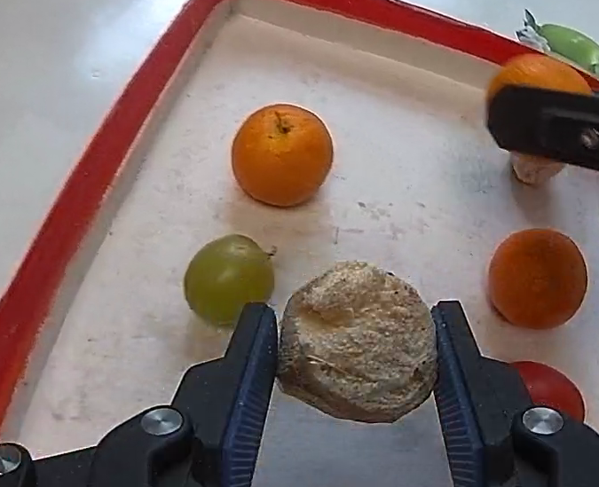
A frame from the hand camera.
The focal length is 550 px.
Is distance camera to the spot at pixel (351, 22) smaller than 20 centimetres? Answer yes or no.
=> No
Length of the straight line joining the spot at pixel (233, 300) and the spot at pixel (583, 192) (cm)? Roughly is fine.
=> Approx. 17 centimetres
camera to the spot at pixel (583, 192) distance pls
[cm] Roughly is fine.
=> Approx. 23 centimetres
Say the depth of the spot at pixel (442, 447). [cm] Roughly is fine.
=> Approx. 16 centimetres
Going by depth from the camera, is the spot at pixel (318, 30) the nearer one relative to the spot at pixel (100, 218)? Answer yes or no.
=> No
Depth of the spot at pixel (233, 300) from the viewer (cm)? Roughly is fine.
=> Approx. 16 centimetres
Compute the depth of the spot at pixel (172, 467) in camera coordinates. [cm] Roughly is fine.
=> Approx. 8 centimetres
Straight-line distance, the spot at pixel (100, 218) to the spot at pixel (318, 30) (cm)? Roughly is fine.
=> Approx. 14 centimetres
